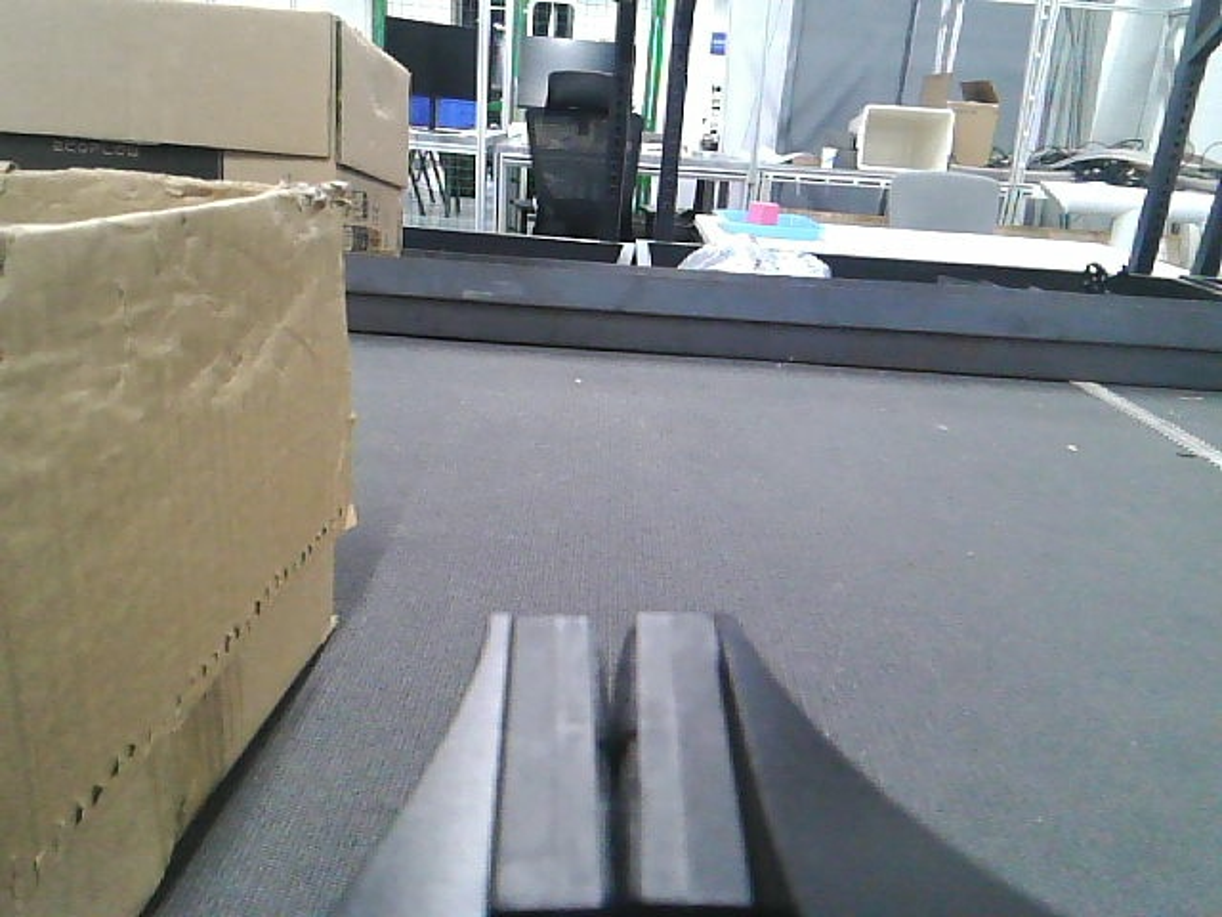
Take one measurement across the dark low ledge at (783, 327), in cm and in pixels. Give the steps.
Actual span: about 8.3 cm
Edge pixels: (782, 359), (787, 279)
Span in the image = sqrt((787 - 782)^2 + (359 - 279)^2) = 80 px
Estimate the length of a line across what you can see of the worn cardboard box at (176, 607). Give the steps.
Actual span: about 24.6 cm
Edge pixels: (176, 178), (176, 841)
Span in the image = 841 - 178 = 663 px
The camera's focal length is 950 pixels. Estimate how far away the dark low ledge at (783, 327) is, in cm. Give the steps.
Distance = focal length * actual span / span in the image = 950 * 8.3 / 80 = 98.6 cm
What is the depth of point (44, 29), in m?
0.86
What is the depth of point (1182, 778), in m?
0.37
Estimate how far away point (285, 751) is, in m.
0.35
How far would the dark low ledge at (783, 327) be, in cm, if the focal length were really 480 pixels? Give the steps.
Distance = focal length * actual span / span in the image = 480 * 8.3 / 80 = 49.8 cm
